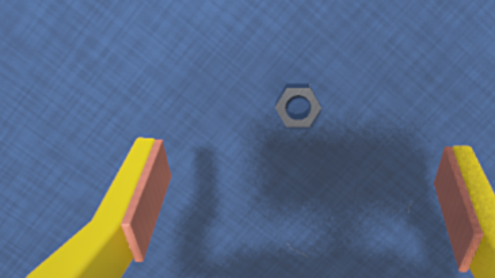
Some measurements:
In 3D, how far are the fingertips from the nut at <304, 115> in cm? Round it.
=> The Euclidean distance from the gripper fingertips to the nut at <304, 115> is 5 centimetres.
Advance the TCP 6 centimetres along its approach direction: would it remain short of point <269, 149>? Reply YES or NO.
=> NO.
